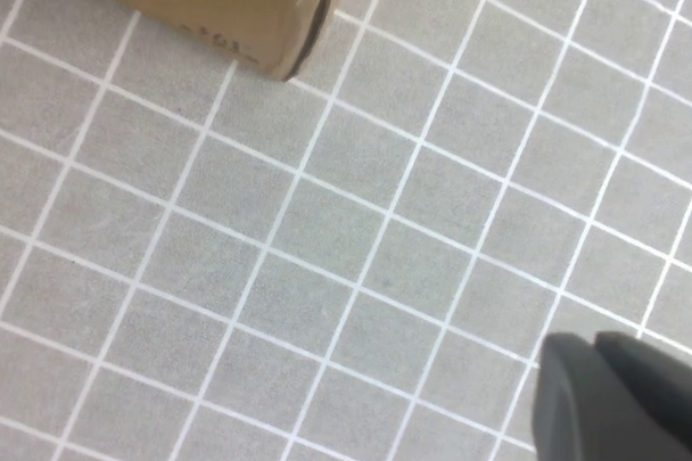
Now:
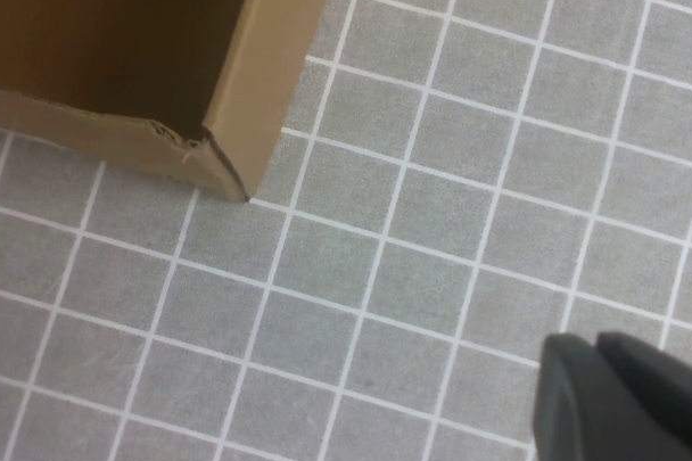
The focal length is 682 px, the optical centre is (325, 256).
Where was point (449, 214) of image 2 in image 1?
[486, 128]
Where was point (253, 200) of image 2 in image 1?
[294, 81]
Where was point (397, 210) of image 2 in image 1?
[437, 115]
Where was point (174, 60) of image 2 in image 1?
out of view
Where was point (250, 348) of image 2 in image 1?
[273, 233]
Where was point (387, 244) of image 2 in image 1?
[423, 148]
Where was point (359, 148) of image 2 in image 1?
[408, 45]
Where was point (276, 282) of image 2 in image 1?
[307, 170]
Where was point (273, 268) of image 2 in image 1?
[306, 154]
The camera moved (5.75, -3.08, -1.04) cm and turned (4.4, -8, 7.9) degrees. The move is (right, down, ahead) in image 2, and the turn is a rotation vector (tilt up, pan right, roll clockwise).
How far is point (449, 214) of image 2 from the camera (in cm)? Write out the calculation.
In image 1: (486, 128)
Lens distortion: small
Without the rotation = (486, 128) rotated by (-4.4, 8, -7.9) degrees = (571, 149)
Shift in x = 571 − 449 = 122 px
Pixels from centre = 571 − 325 = 246 px
Depth = (focal length × move right − pixels from centre × move ahead) / shift = (682 × 5.75 − 246 × (-1.04)) / 122 = (3921.5 − (-255.84)) / 122 = 4177.34 / 122 = 34.2 cm
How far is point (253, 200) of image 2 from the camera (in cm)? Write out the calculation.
In image 1: (294, 81)
Lens distortion: small
Without the rotation = (294, 81) rotated by (-4.4, 8, -7.9) degrees = (369, 135)
Shift in x = 369 − 253 = 116 px
Pixels from centre = 369 − 325 = 44 px
Depth = (focal length × move right − pixels from centre × move ahead) / shift = (682 × 5.75 − 44 × (-1.04)) / 116 = (3921.5 − (-45.76)) / 116 = 3967.26 / 116 = 34.2 cm
